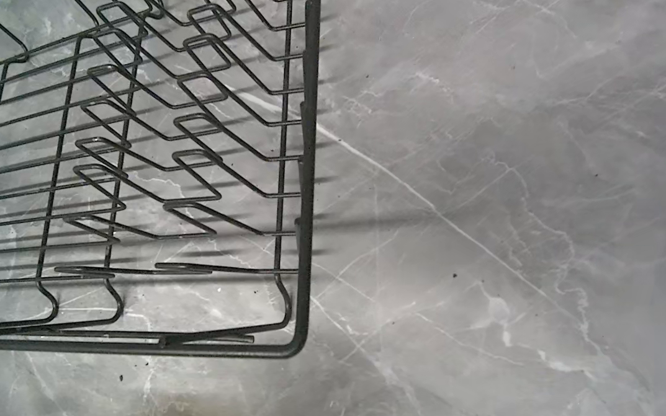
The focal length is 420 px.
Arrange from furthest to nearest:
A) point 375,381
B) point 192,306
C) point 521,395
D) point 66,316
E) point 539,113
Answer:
1. point 66,316
2. point 192,306
3. point 539,113
4. point 375,381
5. point 521,395

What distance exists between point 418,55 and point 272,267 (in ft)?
0.57

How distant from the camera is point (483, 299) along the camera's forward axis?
0.813 feet

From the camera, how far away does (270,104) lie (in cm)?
33.9

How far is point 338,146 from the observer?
0.31m

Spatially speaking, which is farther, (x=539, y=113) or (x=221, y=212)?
(x=221, y=212)

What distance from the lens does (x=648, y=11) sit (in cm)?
27.2

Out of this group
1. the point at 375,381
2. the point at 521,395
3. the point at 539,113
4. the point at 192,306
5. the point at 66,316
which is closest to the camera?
the point at 521,395

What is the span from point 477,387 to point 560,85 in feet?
0.58

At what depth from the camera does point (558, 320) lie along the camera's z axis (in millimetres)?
233

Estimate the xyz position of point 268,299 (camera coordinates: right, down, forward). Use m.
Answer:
(-0.045, 0.061, 0.288)

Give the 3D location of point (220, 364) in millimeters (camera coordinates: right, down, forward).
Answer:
(-80, 105, 285)

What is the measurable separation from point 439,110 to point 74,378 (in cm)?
34.4

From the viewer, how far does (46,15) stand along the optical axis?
0.48 m

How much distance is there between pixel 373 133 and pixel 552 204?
0.12m

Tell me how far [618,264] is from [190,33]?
0.37 m

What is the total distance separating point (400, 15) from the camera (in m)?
0.33

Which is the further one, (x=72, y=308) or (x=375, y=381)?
(x=72, y=308)

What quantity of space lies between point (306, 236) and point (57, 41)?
17.30 inches

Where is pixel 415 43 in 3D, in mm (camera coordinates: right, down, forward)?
(58, -108, 315)

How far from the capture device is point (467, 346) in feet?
0.80

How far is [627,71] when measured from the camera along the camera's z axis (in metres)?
0.27

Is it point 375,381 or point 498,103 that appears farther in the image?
point 498,103
